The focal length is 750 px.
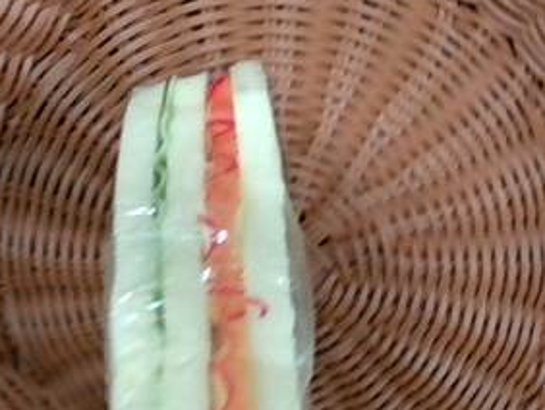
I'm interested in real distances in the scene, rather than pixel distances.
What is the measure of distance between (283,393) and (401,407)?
11.0cm

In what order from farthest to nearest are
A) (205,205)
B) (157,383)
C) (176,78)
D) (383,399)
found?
1. (383,399)
2. (176,78)
3. (205,205)
4. (157,383)

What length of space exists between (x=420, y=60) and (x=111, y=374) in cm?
14.6

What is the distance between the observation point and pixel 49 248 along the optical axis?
0.909 feet

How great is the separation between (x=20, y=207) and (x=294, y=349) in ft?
0.439

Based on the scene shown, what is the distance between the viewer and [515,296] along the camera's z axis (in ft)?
0.891

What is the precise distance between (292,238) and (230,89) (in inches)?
2.12

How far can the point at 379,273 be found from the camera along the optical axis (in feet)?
0.891

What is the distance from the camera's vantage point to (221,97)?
23.6 centimetres

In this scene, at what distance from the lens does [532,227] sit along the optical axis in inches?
10.61

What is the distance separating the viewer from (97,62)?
26.5 centimetres

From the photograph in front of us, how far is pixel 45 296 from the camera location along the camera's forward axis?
0.281 metres

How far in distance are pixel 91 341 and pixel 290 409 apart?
0.398 ft

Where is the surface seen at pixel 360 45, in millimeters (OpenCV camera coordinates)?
(30, -54, 260)

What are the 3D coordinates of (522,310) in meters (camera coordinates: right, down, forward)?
(0.091, 0.039, 0.272)

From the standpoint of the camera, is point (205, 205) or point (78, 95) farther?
point (78, 95)

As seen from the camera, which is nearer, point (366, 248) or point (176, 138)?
point (176, 138)

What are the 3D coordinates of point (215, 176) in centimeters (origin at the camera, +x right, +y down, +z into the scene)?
(-1.7, -0.8, 21.9)

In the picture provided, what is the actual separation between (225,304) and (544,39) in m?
0.138

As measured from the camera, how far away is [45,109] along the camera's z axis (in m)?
0.268

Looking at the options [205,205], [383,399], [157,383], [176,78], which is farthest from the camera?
[383,399]

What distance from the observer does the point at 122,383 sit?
0.622 feet

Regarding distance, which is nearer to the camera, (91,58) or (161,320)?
(161,320)
